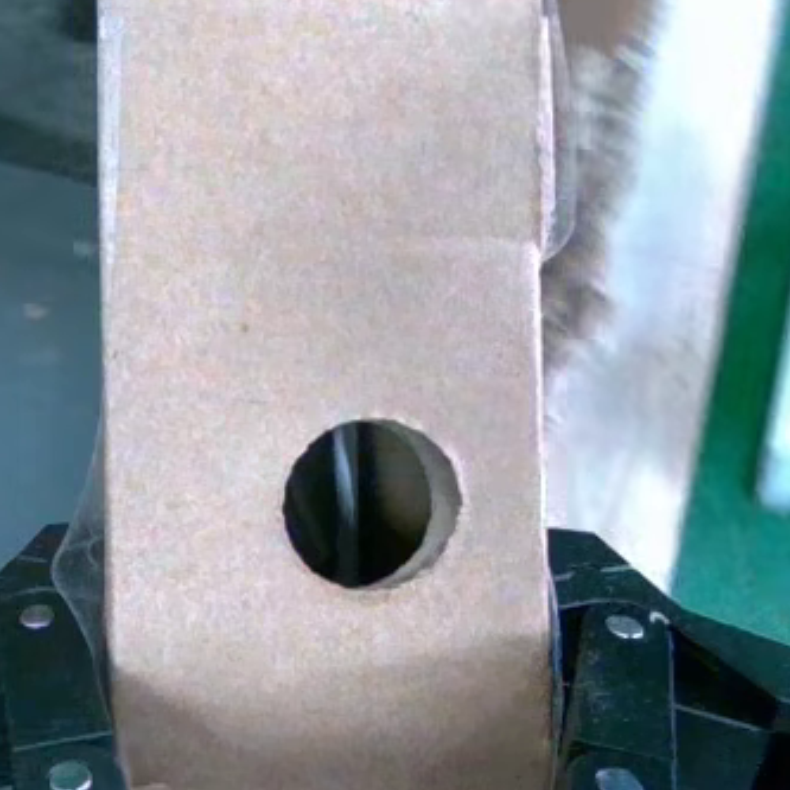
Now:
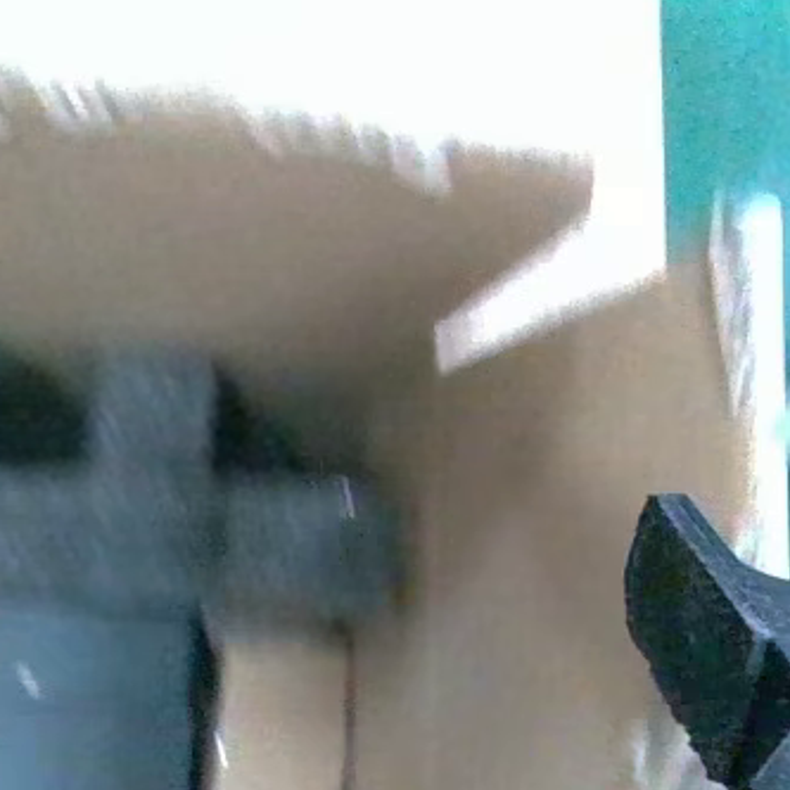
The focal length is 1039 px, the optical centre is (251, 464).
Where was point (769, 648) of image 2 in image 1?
on the gripper
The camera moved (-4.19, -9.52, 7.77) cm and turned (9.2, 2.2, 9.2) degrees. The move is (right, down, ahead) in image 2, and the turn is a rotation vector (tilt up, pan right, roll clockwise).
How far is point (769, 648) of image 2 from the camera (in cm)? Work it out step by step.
Same point in image 1: it moves with the camera, so can't triangulate
Depth by eye ~ 11.4 cm
